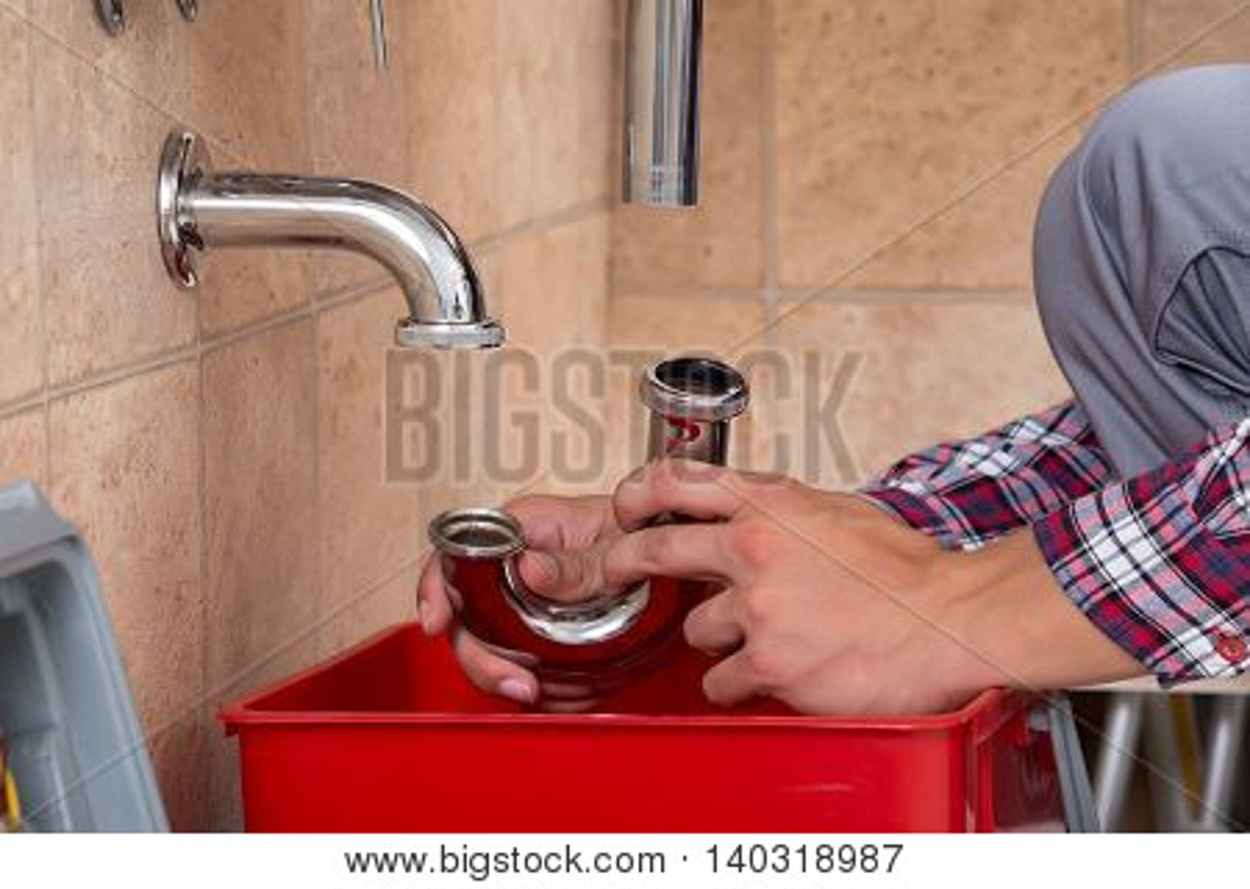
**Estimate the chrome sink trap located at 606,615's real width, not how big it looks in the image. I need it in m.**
0.116

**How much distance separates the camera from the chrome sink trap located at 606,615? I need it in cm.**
152.2

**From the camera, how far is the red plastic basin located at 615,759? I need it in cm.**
139.6

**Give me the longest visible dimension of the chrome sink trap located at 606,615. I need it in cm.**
16.8

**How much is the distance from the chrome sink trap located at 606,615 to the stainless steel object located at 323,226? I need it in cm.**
22.4

